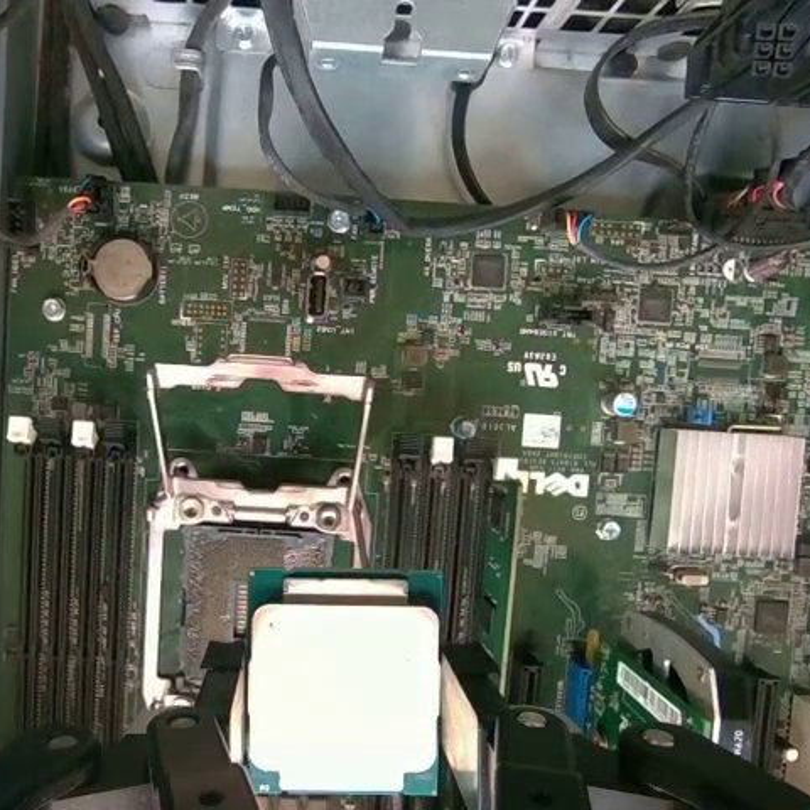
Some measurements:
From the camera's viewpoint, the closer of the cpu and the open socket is the cpu.
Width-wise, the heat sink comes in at 47 millimeters.
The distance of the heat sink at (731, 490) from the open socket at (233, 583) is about 173 millimeters.
